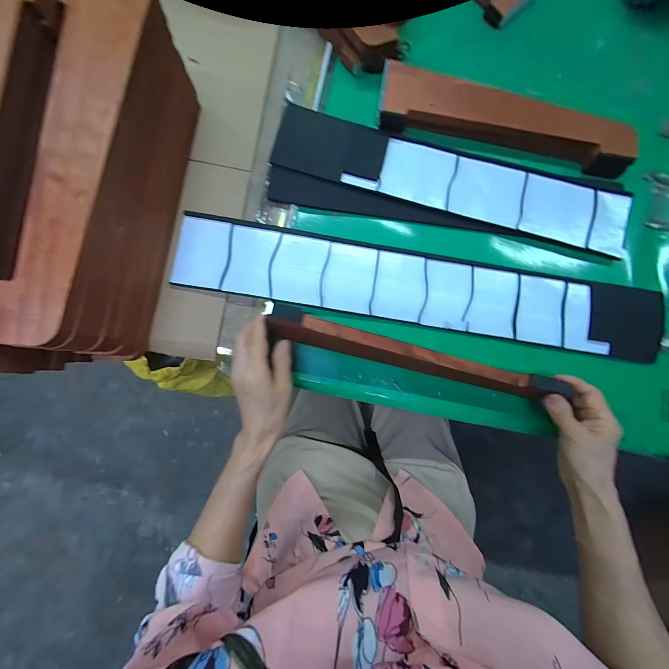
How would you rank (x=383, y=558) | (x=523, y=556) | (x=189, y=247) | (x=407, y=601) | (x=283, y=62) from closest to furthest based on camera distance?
1. (x=407, y=601)
2. (x=383, y=558)
3. (x=189, y=247)
4. (x=283, y=62)
5. (x=523, y=556)

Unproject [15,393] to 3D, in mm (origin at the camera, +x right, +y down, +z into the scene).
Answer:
(-1119, 207, 1008)

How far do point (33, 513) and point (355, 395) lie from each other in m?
1.300

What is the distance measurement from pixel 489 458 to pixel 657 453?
2.270 ft

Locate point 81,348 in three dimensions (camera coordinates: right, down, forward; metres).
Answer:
(-0.233, 0.012, 0.265)

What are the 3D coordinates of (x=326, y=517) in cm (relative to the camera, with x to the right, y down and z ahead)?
(-1.1, 24.0, 37.7)

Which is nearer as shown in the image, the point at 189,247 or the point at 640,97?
the point at 189,247

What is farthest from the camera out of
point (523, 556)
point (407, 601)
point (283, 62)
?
point (523, 556)

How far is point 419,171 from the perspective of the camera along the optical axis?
1.296 ft

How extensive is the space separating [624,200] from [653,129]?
0.521 feet

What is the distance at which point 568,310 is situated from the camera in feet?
1.248

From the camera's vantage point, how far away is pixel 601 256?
0.393 metres

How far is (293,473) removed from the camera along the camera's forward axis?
1.484ft

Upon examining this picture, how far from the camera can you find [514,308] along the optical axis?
381 mm

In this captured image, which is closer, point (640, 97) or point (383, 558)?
point (383, 558)

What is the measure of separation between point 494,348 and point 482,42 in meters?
0.471

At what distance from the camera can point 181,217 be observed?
37.3 centimetres

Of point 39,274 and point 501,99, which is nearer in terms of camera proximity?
point 39,274

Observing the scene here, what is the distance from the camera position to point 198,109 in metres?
0.390

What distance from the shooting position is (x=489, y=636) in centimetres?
17.7

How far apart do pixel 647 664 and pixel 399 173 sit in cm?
55.8

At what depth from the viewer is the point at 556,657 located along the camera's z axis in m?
0.175

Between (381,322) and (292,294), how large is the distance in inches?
4.73
